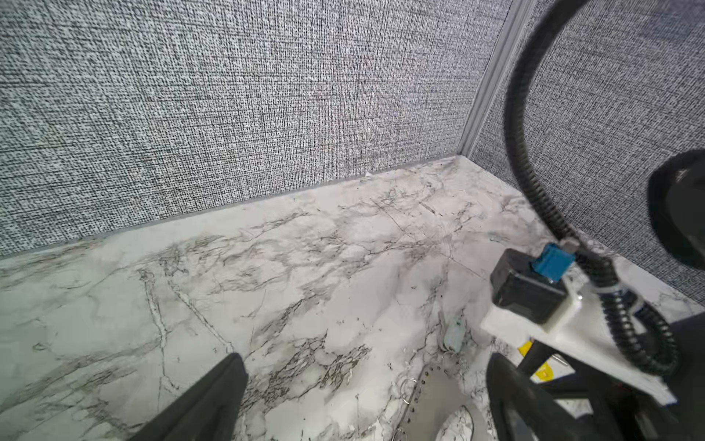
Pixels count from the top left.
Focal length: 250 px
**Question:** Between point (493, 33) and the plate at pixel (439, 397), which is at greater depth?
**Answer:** point (493, 33)

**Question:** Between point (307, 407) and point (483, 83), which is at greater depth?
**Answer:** point (483, 83)

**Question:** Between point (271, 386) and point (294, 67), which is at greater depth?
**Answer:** point (294, 67)

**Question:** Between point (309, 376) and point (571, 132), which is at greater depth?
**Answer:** point (571, 132)

